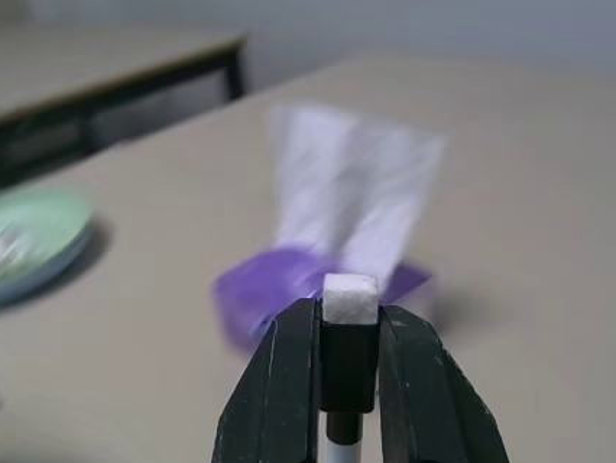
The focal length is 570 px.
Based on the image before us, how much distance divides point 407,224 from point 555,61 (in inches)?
43.74

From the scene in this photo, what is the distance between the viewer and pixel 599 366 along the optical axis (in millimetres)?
369

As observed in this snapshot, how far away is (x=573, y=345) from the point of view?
1.275 ft

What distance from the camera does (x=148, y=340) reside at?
0.43m

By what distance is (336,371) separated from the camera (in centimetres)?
12.3

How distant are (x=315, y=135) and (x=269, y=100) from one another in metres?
0.64

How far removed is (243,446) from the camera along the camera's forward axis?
0.08 m

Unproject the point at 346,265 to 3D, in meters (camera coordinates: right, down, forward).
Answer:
(0.024, 0.022, 0.360)

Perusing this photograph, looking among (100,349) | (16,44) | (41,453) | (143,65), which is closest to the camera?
(41,453)

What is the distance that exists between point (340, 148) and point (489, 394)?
18.0cm

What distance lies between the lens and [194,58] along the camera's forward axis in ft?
4.51

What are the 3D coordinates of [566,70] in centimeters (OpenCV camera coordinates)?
(42.2, -26.2, 96.2)

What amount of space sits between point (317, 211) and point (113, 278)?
24.1 cm

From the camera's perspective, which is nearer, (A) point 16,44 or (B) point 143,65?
(B) point 143,65

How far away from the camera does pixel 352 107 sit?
35.17 inches

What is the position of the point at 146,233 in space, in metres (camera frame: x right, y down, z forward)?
(-0.167, 0.003, 0.586)

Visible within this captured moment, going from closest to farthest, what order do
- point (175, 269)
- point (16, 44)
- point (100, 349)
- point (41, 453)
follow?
point (41, 453)
point (100, 349)
point (175, 269)
point (16, 44)

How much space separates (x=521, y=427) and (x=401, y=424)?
27.8 centimetres

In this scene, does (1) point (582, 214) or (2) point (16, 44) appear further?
(2) point (16, 44)

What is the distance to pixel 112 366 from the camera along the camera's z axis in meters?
0.41

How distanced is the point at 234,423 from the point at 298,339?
0.081 feet

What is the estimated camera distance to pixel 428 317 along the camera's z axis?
394 mm

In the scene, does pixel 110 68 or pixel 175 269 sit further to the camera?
pixel 110 68
